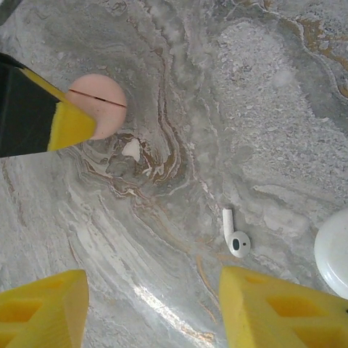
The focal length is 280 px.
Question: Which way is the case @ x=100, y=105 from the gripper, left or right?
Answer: Left.

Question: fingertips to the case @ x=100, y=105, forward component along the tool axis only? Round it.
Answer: About 14 cm.

